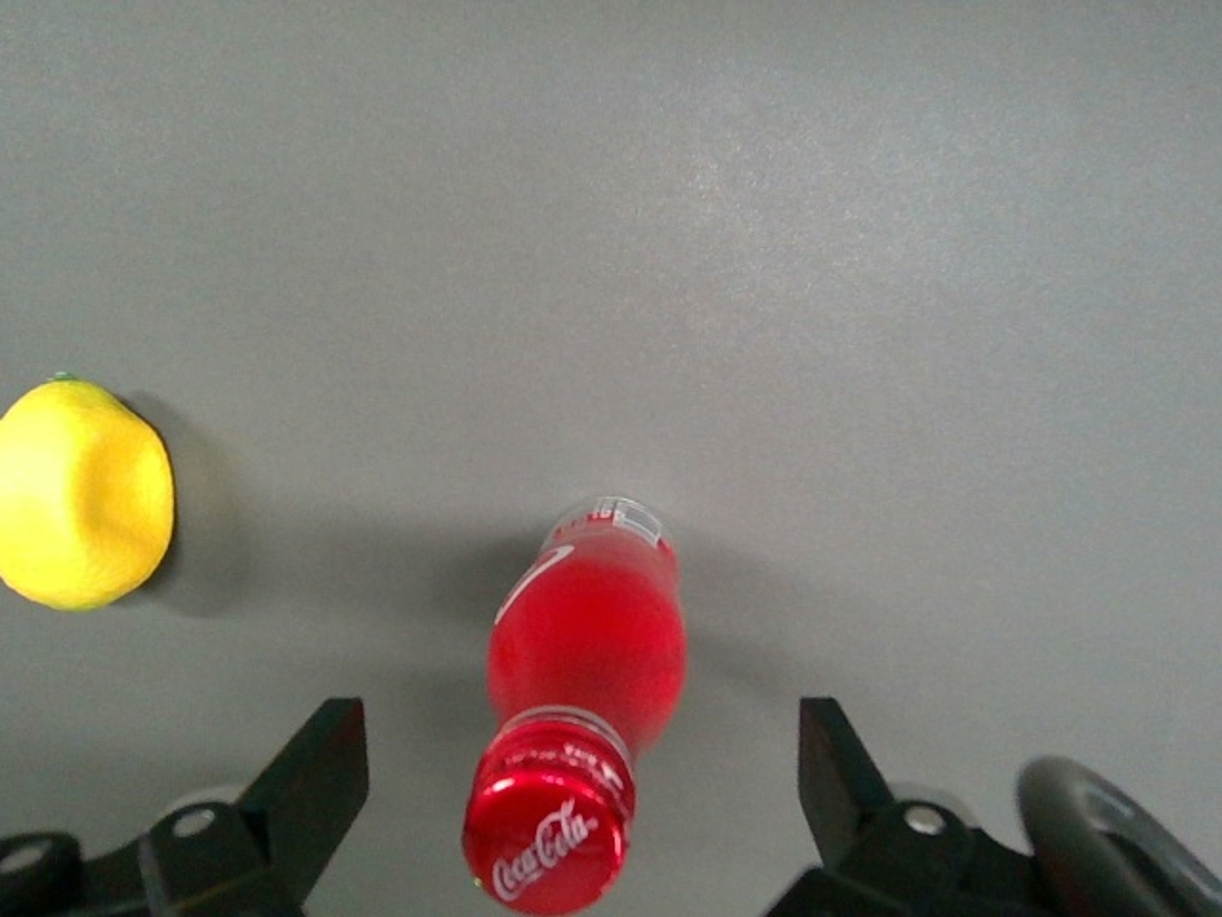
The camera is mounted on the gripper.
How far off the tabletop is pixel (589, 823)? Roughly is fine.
Roughly 19 cm.
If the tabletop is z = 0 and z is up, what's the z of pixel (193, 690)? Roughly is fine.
Roughly 0 cm.
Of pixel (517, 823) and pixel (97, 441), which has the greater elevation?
Pixel (517, 823).
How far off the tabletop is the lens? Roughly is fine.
Roughly 29 cm.
